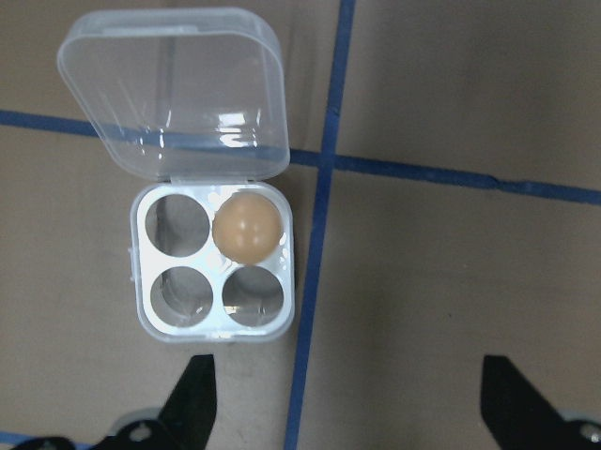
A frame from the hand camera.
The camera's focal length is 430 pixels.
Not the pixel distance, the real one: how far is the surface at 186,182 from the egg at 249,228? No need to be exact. Estimated: 6 cm.
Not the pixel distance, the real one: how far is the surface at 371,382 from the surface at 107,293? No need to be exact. Estimated: 20 cm.
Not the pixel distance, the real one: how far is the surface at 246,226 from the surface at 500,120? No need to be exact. Estimated: 19 cm.
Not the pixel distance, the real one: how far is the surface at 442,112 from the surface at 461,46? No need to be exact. Estimated: 4 cm.
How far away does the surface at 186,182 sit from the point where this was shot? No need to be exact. 27 cm.
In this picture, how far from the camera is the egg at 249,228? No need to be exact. It's about 25 cm away.
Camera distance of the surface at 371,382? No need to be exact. It's about 32 cm away.
